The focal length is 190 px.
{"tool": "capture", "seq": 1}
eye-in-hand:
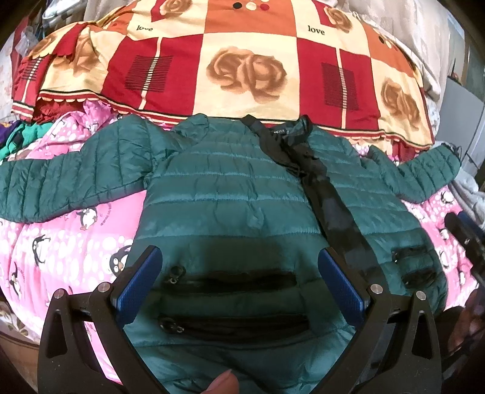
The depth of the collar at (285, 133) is 40.3 cm.
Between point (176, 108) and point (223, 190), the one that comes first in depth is point (223, 190).
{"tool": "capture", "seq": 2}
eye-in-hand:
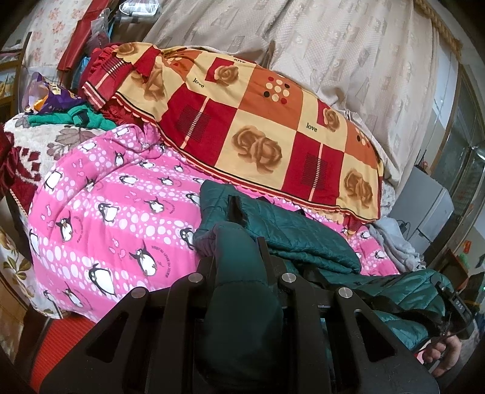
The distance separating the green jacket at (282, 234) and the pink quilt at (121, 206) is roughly 32.6 cm.
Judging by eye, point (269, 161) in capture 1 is 29.4 cm from the camera.
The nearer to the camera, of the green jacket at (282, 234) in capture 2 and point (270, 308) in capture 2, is point (270, 308) in capture 2.
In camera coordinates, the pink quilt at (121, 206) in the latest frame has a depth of 32.9 cm.
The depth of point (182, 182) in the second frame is 53.0 cm.
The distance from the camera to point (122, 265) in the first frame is 15.4 cm.
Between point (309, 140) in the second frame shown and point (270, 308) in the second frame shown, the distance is 79.5 cm.
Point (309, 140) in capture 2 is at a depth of 74.7 cm.
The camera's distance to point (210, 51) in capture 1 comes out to 38.9 cm.
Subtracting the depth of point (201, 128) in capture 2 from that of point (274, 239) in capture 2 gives -34.5 cm.
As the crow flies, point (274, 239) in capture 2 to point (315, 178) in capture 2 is 52.6 cm.
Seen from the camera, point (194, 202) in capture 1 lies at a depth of 19.9 cm.
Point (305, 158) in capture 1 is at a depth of 31.7 cm.
